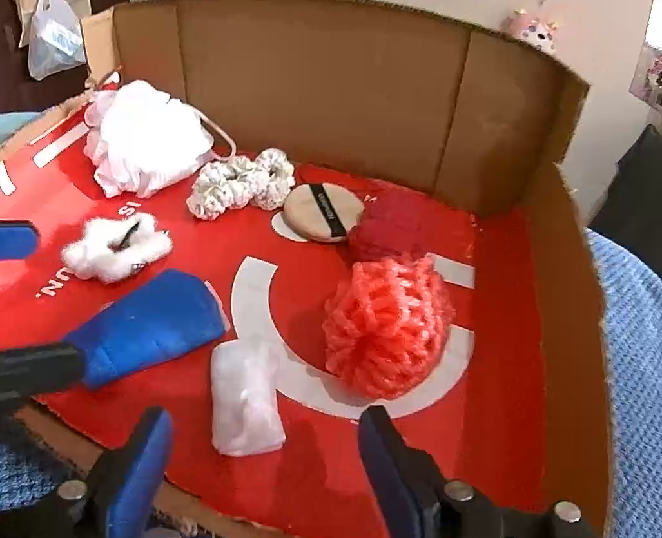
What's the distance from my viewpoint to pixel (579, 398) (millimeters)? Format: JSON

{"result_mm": 124}

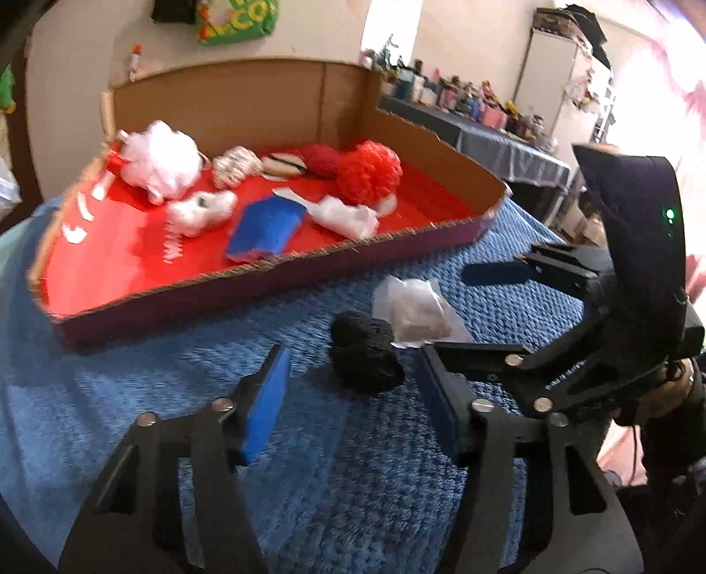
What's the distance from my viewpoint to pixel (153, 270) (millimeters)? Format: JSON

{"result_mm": 159}

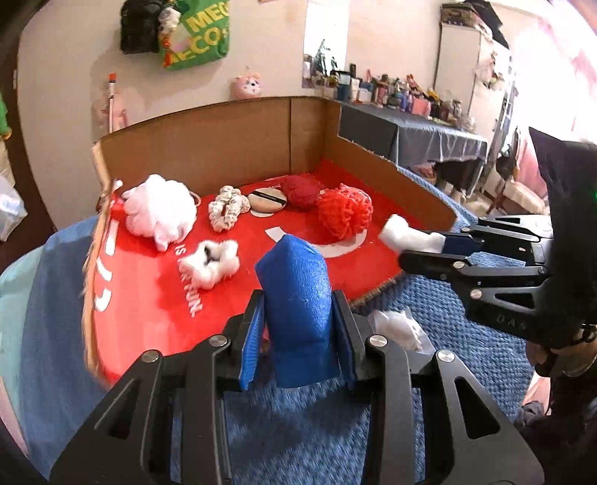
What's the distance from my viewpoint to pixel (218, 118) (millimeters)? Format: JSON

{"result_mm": 266}

